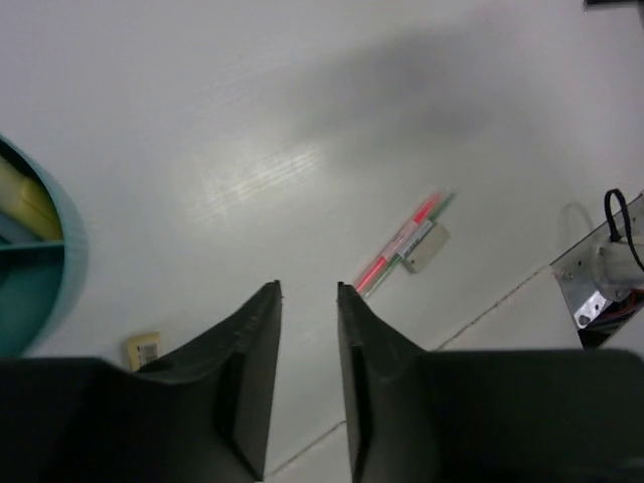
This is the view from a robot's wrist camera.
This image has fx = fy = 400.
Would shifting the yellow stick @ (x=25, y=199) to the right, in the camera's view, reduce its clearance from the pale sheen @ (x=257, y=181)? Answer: Yes.
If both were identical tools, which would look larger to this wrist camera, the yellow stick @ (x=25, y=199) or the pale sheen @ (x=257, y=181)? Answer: The yellow stick.
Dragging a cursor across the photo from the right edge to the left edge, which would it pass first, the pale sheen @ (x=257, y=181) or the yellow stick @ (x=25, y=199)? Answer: The pale sheen.
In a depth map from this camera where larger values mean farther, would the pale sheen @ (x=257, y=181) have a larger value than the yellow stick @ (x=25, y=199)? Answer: Yes.
